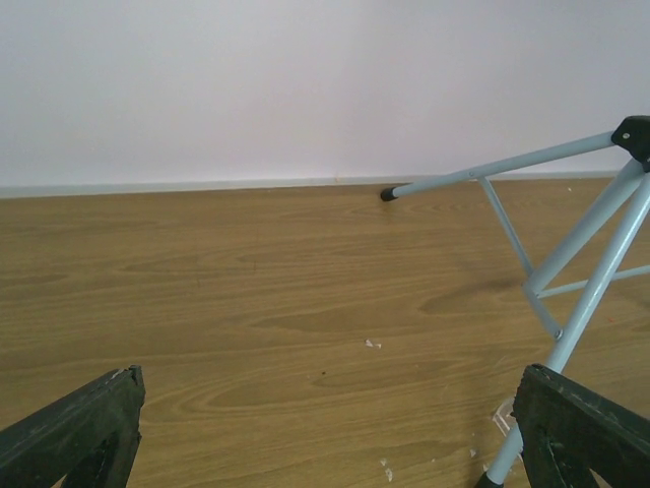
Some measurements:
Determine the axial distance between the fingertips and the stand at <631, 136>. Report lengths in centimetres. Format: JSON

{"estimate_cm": 25.5}

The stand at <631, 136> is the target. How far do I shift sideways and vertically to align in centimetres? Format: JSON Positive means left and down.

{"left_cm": -24.7, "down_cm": -1.6}

